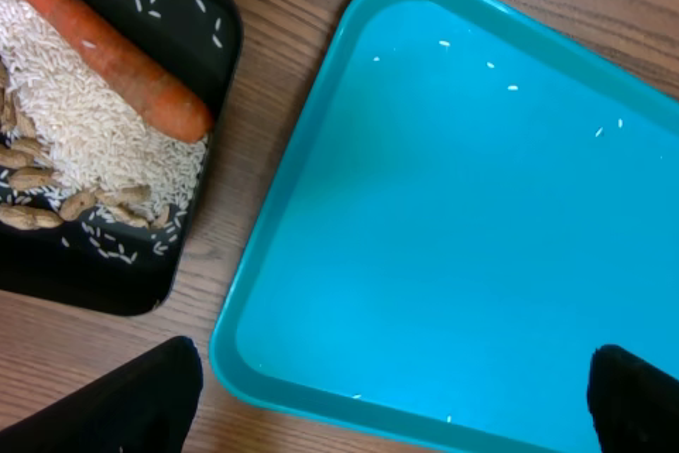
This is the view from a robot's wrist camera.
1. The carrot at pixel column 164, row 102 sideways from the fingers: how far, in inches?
4.6 left
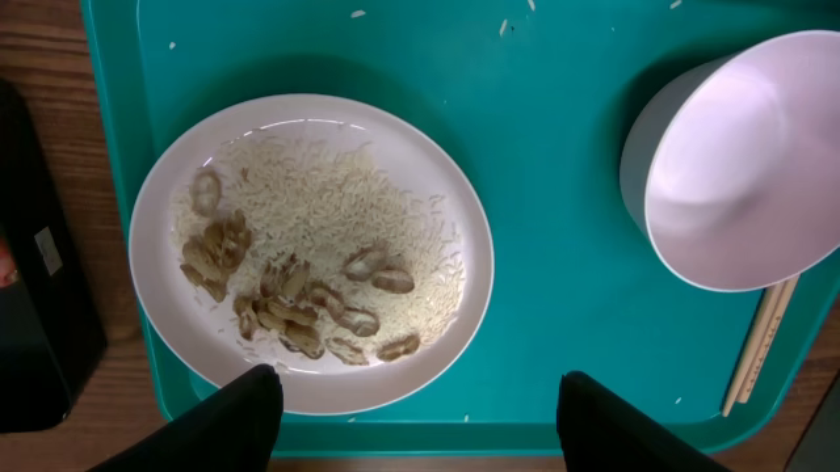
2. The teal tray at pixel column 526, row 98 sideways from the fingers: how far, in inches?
2.1 right
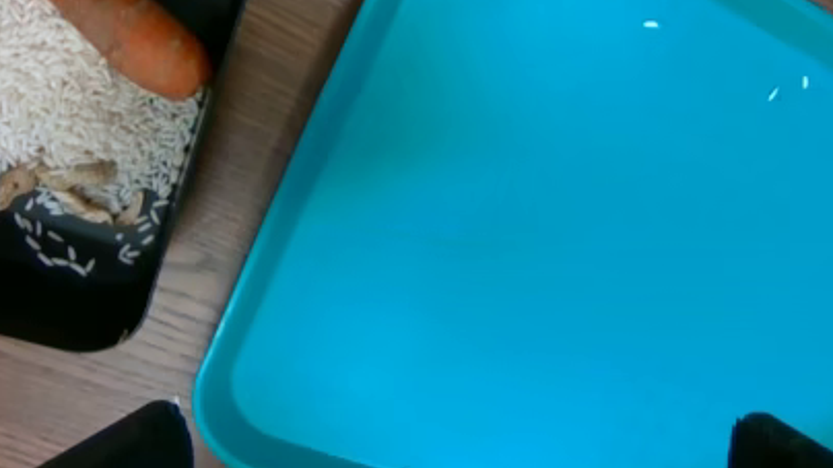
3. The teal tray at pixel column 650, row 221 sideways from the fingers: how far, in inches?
3.5 right
